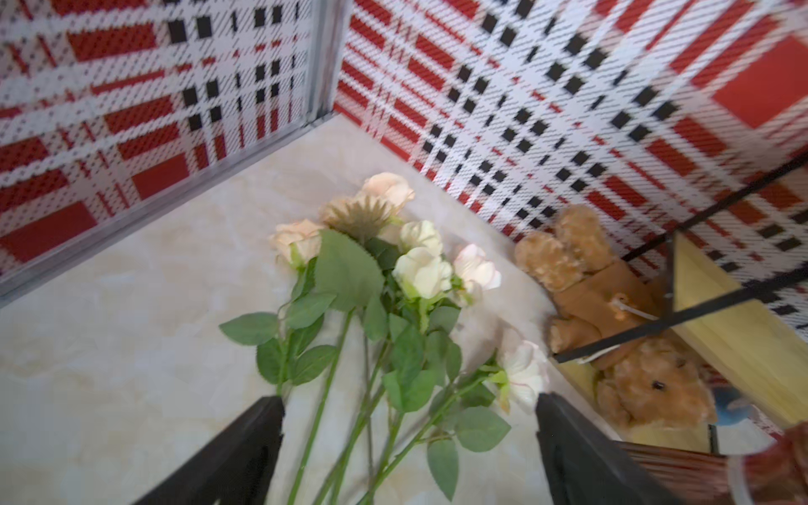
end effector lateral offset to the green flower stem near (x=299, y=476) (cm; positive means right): -9.4
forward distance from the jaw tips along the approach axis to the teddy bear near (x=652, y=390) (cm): 18.2
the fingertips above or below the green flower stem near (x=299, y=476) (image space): above
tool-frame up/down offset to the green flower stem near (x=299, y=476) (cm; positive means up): -18.5
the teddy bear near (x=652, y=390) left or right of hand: right
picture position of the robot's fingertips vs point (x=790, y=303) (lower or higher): lower
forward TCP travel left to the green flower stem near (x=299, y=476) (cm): 7.3
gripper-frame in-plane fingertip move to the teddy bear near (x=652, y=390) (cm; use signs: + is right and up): [30.9, -22.3]
